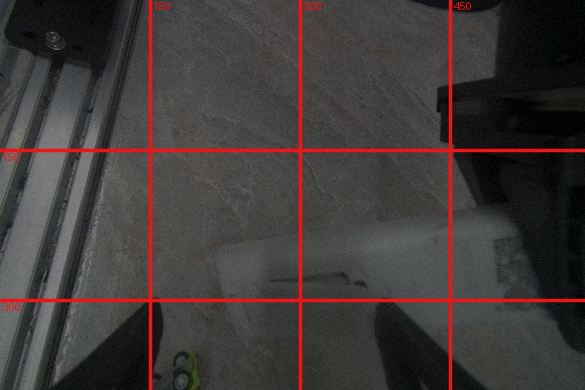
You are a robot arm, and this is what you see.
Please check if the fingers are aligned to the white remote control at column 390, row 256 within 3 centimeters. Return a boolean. False
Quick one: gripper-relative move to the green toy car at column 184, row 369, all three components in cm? Move the gripper 5.9 centimeters to the left, 11.1 centimeters down and 3.6 centimeters forward.
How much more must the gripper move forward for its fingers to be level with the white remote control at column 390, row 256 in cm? The white remote control at column 390, row 256: 1.6 centimeters.
